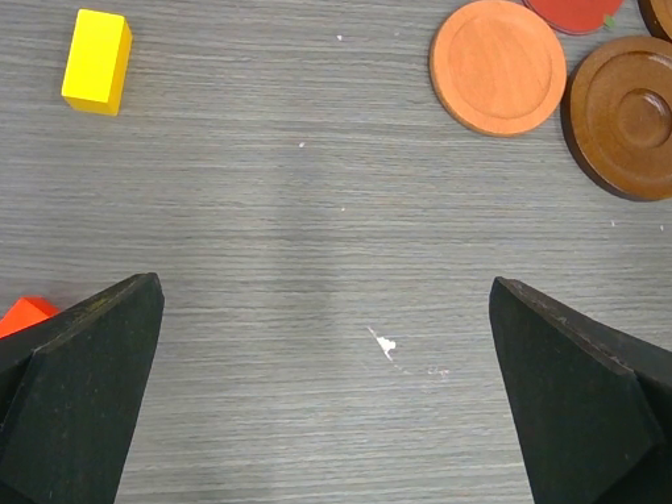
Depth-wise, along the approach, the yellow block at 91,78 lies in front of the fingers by 17.0 centimetres.
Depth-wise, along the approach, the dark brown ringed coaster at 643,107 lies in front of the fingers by 21.1 centimetres.
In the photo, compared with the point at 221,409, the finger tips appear higher.
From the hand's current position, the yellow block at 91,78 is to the left.
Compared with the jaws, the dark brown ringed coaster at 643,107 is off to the right.
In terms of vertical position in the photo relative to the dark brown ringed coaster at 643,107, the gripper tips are further down.
